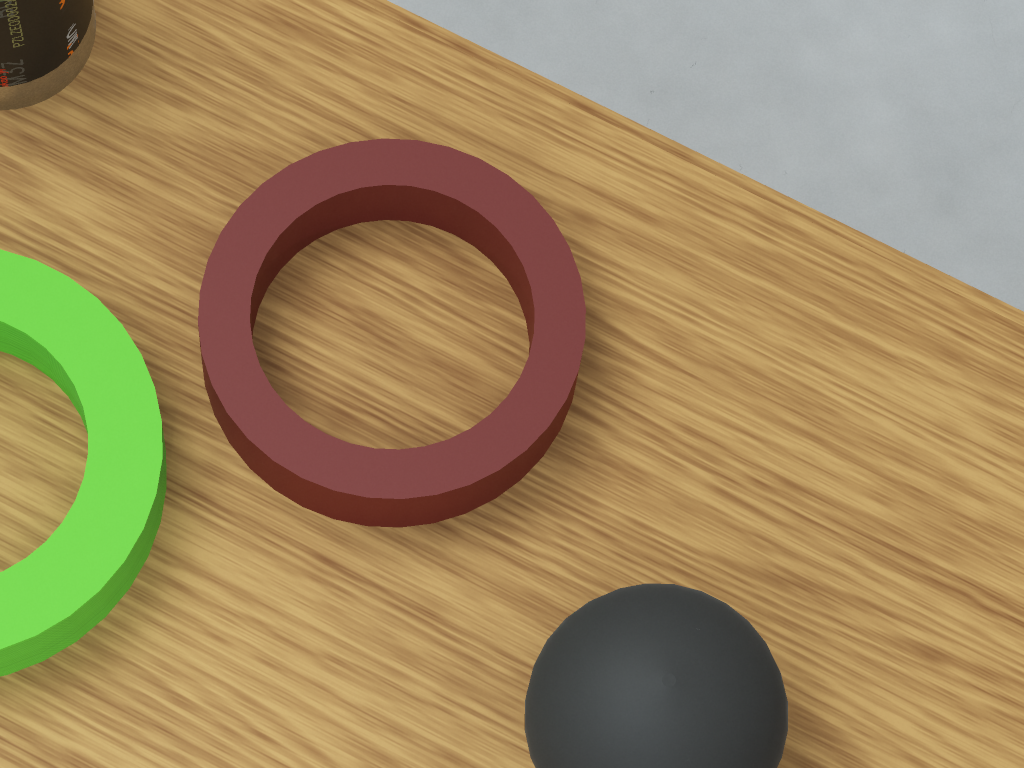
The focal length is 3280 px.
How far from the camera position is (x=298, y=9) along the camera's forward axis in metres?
0.932

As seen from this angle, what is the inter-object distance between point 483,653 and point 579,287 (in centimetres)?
10.1

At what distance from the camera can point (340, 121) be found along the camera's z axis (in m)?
0.921

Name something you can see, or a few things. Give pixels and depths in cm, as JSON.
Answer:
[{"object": "ball", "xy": [656, 686], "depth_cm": 79.9}]

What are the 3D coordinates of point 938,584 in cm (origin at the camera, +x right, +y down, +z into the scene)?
(11.5, 5.4, 88.2)

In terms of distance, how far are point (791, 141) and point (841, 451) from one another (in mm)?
400

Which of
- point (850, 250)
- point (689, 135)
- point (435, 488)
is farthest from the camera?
point (689, 135)

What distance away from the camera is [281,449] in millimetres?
860

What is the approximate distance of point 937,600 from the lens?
88.1cm

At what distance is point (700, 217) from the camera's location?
3.007 feet

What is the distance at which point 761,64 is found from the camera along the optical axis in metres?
1.289

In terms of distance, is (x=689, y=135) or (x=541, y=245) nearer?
(x=541, y=245)

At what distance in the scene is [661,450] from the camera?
89.2 cm

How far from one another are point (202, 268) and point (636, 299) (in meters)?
0.120

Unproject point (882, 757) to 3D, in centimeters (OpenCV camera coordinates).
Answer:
(9.8, 9.8, 86.5)

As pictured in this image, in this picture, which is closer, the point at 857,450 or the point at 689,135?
the point at 857,450

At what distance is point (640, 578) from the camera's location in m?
0.878

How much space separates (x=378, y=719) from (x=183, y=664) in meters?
0.053
